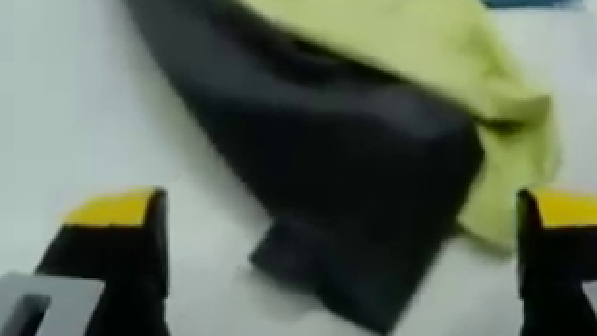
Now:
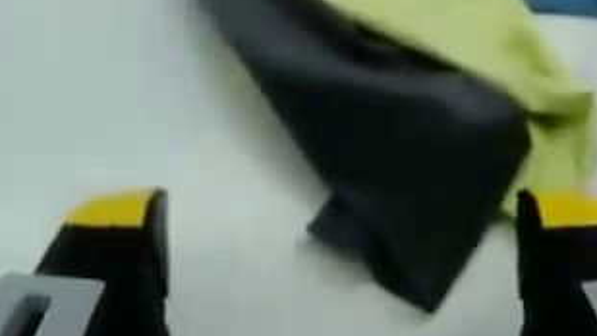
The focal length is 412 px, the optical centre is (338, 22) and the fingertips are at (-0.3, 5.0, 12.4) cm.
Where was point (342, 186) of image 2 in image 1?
[285, 214]
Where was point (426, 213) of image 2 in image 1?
[373, 236]
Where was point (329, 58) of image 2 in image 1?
[266, 78]
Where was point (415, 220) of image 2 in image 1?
[362, 244]
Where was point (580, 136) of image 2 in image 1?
[539, 139]
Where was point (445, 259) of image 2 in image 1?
[397, 281]
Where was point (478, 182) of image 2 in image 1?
[429, 198]
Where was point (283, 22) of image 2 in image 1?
[218, 41]
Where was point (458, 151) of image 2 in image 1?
[405, 170]
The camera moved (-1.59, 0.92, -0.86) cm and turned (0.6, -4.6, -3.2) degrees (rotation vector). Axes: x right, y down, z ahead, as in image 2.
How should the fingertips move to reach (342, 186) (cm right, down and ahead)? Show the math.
Match in image 1: (285, 214)
Lens distortion: too large to triangulate
Depth ≈ 16.5 cm
Right of the camera ≈ 0.2 cm
Down from the camera ≈ 7.0 cm
Offset = (right, down, depth) − fingertips = (0.2, 7.0, 16.5) − (-0.3, 5.0, 12.4) = (0.5, 2.0, 4.1) cm
Between the fingers? no
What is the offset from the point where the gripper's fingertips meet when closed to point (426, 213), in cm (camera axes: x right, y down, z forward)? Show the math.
Match in image 1: (373, 236)
Lens distortion: too large to triangulate
Depth ≈ 16.0 cm
Right of the camera ≈ 3.8 cm
Down from the camera ≈ 8.2 cm
Offset = (right, down, depth) − fingertips = (3.8, 8.2, 16.0) − (-0.3, 5.0, 12.4) = (4.1, 3.2, 3.6) cm
Between the fingers? no
